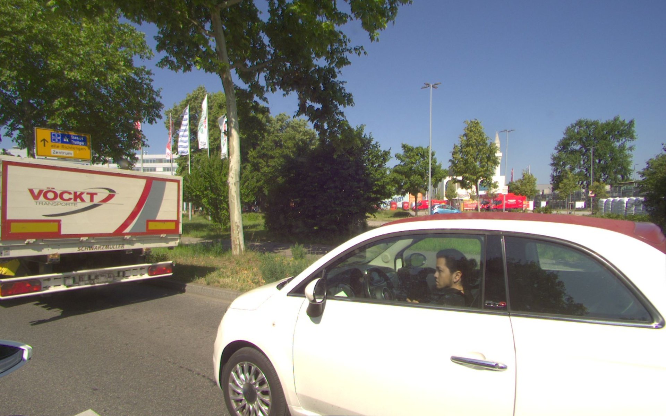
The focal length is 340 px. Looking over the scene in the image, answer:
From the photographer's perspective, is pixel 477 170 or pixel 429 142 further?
pixel 429 142

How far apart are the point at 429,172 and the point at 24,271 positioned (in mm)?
31683

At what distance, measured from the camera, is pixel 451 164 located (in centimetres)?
2132

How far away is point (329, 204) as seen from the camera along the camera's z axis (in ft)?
49.4

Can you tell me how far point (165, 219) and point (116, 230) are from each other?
34.8 inches

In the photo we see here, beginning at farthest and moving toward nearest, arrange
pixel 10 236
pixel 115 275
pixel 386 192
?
pixel 386 192 > pixel 115 275 > pixel 10 236

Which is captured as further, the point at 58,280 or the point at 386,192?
the point at 386,192

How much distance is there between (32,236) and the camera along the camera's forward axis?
4444 millimetres

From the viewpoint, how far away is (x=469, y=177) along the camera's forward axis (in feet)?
63.2

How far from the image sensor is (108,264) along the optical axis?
6768 mm

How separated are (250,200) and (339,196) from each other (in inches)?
325

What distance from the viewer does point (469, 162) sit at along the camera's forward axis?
1932 centimetres

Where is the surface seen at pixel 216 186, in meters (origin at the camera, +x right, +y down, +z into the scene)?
(-7.09, -1.64, 20.67)

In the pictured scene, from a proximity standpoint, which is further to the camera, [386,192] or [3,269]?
[386,192]

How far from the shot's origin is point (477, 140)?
19.9 m

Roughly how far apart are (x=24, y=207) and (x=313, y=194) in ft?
34.3

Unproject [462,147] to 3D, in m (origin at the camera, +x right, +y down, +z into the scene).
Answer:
(7.72, -3.84, 20.37)

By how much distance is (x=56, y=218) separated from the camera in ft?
16.2

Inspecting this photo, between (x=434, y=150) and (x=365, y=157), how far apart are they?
74.9ft

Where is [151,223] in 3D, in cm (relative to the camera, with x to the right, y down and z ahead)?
(-310, 14, 579)

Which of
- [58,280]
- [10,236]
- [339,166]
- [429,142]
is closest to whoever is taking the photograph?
[10,236]

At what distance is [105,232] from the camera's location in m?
5.18

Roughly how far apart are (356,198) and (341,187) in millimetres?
1251
